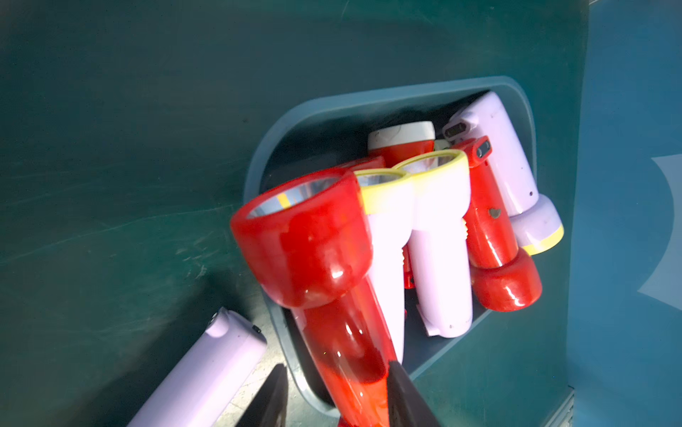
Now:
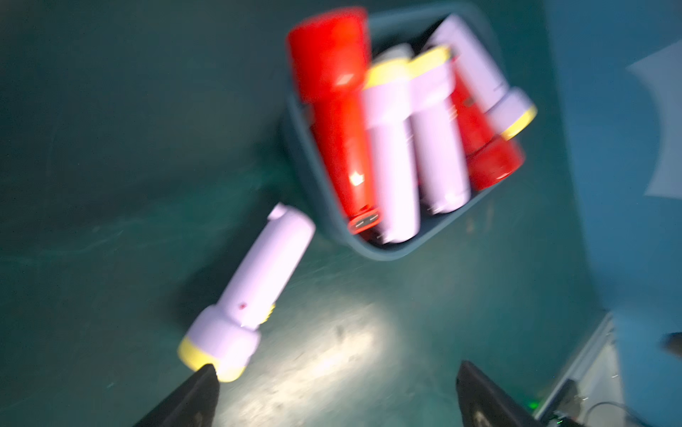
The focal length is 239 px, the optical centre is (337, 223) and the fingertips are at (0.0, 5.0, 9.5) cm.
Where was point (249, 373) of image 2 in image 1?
out of view
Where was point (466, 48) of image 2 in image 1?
[500, 142]
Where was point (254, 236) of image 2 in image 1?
[180, 351]
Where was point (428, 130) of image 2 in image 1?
[433, 251]
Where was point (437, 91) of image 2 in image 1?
[453, 211]
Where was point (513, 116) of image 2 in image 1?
[543, 232]
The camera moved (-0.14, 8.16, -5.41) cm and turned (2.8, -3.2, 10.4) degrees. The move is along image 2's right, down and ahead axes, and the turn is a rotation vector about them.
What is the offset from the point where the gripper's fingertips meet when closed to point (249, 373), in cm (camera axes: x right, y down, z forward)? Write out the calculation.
In image 1: out of view, so can't triangulate
Depth ≈ 20.1 cm
Right of the camera ≈ -7.4 cm
Down from the camera ≈ 11.8 cm
Offset = (right, down, depth) - fingertips = (-7.4, 11.8, 20.1) - (0.0, 5.0, 9.5) = (-7.4, 6.8, 10.6) cm
Is that point where the fingertips would close? no
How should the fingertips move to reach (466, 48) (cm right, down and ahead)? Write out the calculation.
In image 1: (500, 142)
Lens distortion: small, but non-square pixels can throw off triangulation
Depth ≈ 22.2 cm
Right of the camera ≈ 12.1 cm
Down from the camera ≈ -15.3 cm
Offset = (right, down, depth) - fingertips = (12.1, -15.3, 22.2) - (0.0, 5.0, 9.5) = (12.1, -20.3, 12.7) cm
Is that point where the fingertips would close? no
